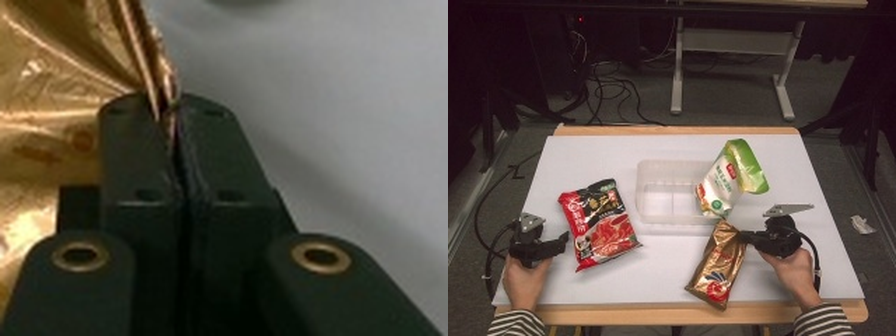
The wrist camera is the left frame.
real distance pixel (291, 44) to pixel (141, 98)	54 mm
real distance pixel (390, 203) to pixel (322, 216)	14 mm
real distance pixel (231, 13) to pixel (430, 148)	56 mm
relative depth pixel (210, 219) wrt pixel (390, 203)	-66 mm
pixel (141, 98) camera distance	123 mm
